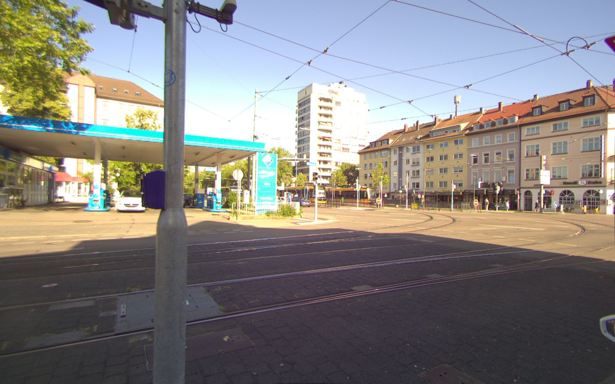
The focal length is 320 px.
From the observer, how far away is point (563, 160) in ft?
161

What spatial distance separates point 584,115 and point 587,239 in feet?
164

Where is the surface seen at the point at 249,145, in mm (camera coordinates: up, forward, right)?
(3556, 23692, -4541)

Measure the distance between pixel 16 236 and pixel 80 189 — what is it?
139 ft

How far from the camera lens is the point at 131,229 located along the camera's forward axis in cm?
1299

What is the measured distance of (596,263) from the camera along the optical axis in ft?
22.1

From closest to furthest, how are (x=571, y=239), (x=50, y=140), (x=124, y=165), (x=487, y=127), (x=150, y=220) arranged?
(x=571, y=239) < (x=150, y=220) < (x=50, y=140) < (x=124, y=165) < (x=487, y=127)

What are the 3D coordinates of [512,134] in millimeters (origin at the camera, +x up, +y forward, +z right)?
(10197, 55711, 35881)

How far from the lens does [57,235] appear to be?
436 inches

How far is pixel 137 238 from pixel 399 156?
2938 inches

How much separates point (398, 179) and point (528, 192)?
2899 cm

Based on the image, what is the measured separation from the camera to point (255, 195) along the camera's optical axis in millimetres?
19621

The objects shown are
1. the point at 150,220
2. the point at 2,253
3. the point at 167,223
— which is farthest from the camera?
the point at 150,220

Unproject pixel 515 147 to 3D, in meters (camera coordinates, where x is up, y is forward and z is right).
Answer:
(7.96, 55.35, 36.16)

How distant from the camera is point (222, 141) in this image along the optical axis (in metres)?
22.7

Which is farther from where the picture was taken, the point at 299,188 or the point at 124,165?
the point at 299,188

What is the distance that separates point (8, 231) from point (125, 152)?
60.4ft

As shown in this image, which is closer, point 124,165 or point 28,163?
point 28,163

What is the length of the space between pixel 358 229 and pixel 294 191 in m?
45.8

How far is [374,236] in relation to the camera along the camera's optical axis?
1049 cm

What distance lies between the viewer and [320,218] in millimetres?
19233

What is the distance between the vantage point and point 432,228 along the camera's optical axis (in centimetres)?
1356

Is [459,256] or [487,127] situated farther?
[487,127]
